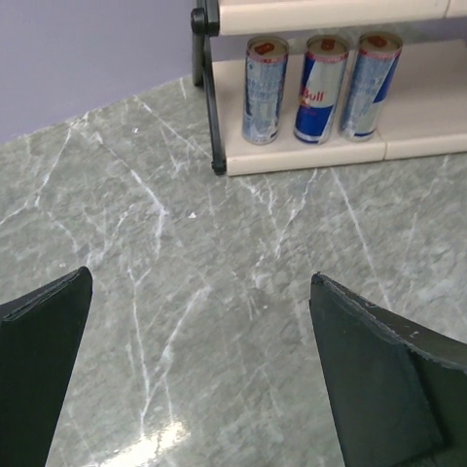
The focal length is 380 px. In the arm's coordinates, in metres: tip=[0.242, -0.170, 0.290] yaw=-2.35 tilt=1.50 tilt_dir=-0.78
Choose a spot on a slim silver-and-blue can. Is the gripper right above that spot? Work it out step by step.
Slim silver-and-blue can: pixel (267, 51)
Where the gripper would land: (215, 417)
Error right in the picture ≈ 0.062 m
Error up in the picture ≈ 0.367 m
Picture right, in the arm's axes = (cos(yaw), sin(yaw)) = (cos(-2.35), sin(-2.35)) = (-0.703, -0.711)
Picture up, in the arm's axes = (-sin(yaw), cos(yaw)) = (0.711, -0.703)
Move = error right × picture right + error up × picture up = 0.062 × (-0.703, -0.711) + 0.367 × (0.711, -0.703) = (0.217, -0.302) m
Target = tip + move = (0.242, -0.170) + (0.217, -0.302) = (0.459, -0.472) m
Length of the move = √(0.217² + (-0.302)²) = 0.372 m
Lined up (within 0.02 m)? 0.372 ≥ 0.02, so no
